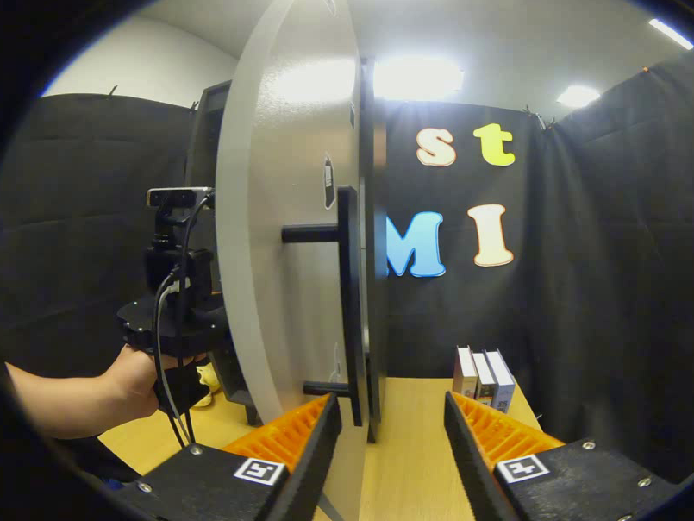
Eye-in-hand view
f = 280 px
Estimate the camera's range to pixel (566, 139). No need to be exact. about 83 cm
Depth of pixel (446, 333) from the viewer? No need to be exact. about 104 cm
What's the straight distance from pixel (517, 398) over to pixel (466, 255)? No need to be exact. about 68 cm
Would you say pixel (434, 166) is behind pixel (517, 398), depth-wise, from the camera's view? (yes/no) yes
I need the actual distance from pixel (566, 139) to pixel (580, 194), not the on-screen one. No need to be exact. about 34 cm
